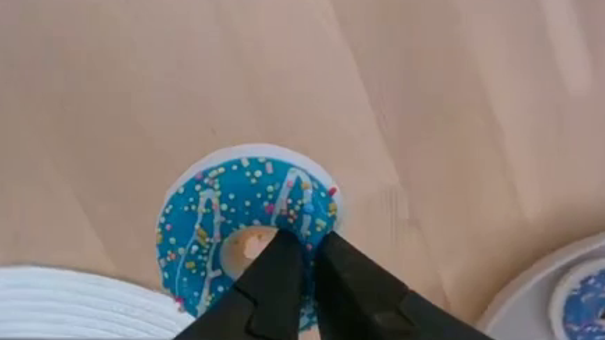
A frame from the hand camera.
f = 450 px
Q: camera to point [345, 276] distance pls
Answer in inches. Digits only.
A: 3.2
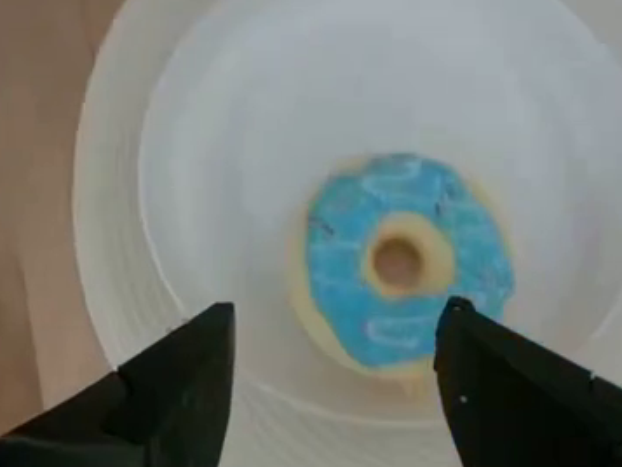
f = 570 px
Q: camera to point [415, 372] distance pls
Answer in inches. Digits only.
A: 7.6
